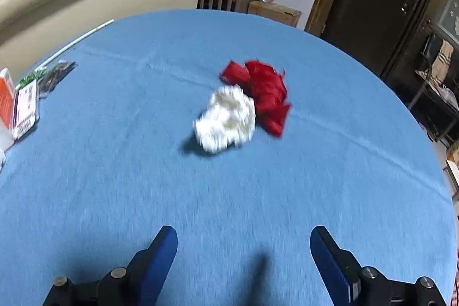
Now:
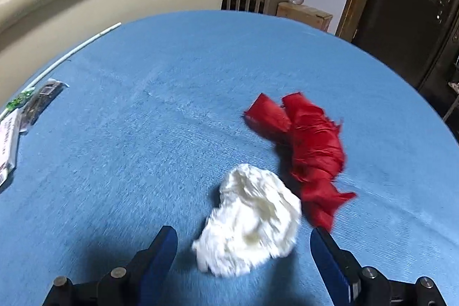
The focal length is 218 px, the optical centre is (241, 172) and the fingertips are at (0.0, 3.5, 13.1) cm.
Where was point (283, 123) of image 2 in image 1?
[245, 76]
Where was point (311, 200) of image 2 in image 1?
[263, 112]
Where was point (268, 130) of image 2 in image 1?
[236, 83]
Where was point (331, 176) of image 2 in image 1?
[277, 100]
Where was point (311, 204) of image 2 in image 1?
[263, 115]
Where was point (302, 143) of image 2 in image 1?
[257, 84]
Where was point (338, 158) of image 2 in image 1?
[282, 90]
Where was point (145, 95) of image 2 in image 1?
[148, 67]
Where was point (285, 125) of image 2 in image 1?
[247, 77]
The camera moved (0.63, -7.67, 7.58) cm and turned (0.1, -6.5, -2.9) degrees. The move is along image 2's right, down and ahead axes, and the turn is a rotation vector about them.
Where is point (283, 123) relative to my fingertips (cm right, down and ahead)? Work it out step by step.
In image 1: (245, 76)
Lens distortion: too large to triangulate
Estimated depth ≈ 16.4 cm
Right of the camera = (x − centre x) × depth ÷ focal length = (283 − 241) × 16.4 ÷ 218 = 3.2 cm
Down from the camera = (y − centre y) × depth ÷ focal length = (123 − 172) × 16.4 ÷ 218 = -3.7 cm
From the fingertips = (right, down, depth) − fingertips = (3.2, -3.7, 16.4) − (0.0, 3.5, 13.1) = (3.2, -7.2, 3.3) cm
Would closing now pinch that exact spot? no
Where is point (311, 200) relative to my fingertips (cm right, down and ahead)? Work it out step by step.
In image 1: (263, 112)
Lens distortion: small
With the camera's turn undone = (263, 112) rotated by (-0.1, 6.5, 2.9) degrees = (291, 113)
Parallax in y = 113 − 200 = -87 px
Pixels from centre = 113 − 172 = -59 px
Depth = (focal length × move down − pixels from centre × move ahead) ÷ parallax = (218 × (-7.67) − (-59) × 7.58) ÷ (-87) = (-1672.06 − (-447.22)) ÷ (-87) = -1224.84 ÷ (-87) = 14.1 cm
Right of the camera ≈ 4.7 cm
Down from the camera ≈ 1.9 cm
From the fingertips = (right, down, depth) − fingertips = (4.7, 1.9, 14.1) − (0.0, 3.5, 13.1) = (4.7, -1.6, 1.0) cm
Would closing now pinch that exact spot? maybe
